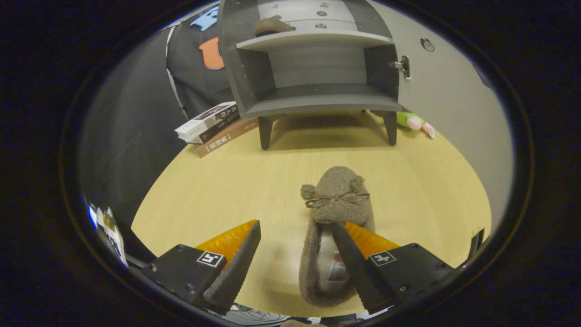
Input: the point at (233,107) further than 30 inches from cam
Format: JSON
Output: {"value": false}
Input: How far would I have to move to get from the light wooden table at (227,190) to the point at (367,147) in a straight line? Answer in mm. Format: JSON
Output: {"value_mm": 350}
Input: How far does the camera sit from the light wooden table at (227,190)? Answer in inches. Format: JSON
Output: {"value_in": 11.3}
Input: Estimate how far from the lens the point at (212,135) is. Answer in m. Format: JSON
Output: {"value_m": 0.437}
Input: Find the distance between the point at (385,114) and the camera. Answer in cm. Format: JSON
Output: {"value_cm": 30.1}
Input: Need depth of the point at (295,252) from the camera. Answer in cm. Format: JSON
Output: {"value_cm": 17.3}
